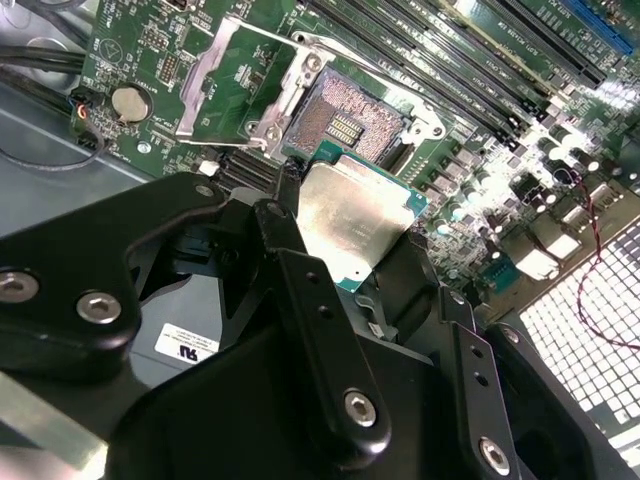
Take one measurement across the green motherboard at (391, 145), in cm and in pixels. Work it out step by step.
True size ~ 31.2 cm
Opposite edges: (111, 145), (624, 145)
Size in the image = 624 - 111 = 513 px
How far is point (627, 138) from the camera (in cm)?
23.3
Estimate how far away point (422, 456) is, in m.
0.07
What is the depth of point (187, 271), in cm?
10.3
